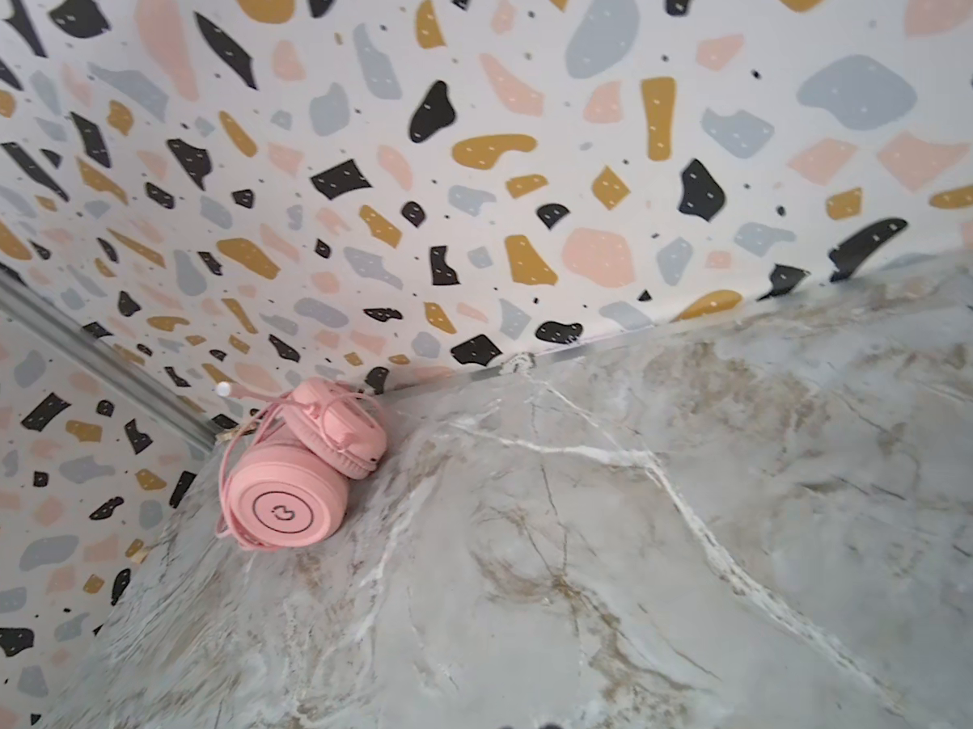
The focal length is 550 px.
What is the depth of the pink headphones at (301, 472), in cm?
47.6
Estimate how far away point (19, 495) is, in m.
0.678
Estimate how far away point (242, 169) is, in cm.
46.9
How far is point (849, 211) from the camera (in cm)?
36.5
